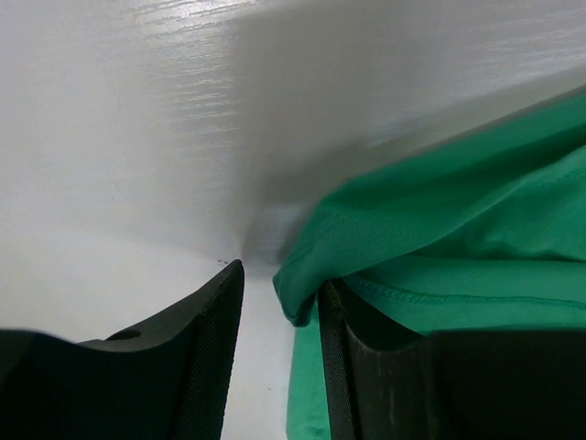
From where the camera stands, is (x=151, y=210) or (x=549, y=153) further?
(x=151, y=210)

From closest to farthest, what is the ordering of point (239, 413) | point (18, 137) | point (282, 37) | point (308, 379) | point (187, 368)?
point (187, 368) → point (282, 37) → point (18, 137) → point (308, 379) → point (239, 413)

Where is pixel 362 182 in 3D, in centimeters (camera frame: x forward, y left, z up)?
(12.3, -2.4, 1.4)

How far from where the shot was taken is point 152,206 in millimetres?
139

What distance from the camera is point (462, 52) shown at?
96 millimetres

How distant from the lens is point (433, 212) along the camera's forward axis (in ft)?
0.384

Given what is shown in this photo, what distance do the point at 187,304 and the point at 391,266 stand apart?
7.5 centimetres

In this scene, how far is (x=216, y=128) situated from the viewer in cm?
11.6

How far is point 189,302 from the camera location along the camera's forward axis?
3.80 inches

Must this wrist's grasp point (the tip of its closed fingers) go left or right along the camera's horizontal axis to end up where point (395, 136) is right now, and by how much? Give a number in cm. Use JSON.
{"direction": "right", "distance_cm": 3.8}

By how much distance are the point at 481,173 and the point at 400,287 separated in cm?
4.9

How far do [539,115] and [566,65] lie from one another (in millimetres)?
13

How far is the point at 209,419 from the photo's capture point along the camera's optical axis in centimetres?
8.7

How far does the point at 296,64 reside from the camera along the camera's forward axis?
101 mm

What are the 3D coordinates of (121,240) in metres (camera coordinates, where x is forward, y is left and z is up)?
(0.152, 0.073, -0.007)

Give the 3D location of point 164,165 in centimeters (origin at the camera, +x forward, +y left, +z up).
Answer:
(12.6, 4.5, 2.0)

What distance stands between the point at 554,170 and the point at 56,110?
0.158 metres

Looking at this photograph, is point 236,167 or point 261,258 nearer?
point 236,167

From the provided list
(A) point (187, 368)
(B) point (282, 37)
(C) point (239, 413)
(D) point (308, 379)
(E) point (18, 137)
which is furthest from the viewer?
(C) point (239, 413)

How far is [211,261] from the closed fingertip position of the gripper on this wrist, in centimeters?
3.0

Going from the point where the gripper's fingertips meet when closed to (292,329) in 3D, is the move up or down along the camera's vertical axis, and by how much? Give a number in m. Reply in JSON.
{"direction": "down", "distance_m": 0.038}

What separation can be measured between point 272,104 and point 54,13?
0.063 metres

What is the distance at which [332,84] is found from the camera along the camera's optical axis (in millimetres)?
104

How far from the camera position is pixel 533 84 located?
100 millimetres

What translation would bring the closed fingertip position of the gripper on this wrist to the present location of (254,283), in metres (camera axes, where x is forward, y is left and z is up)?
(0.015, 0.012, -0.011)

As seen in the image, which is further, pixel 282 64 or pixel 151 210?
pixel 151 210
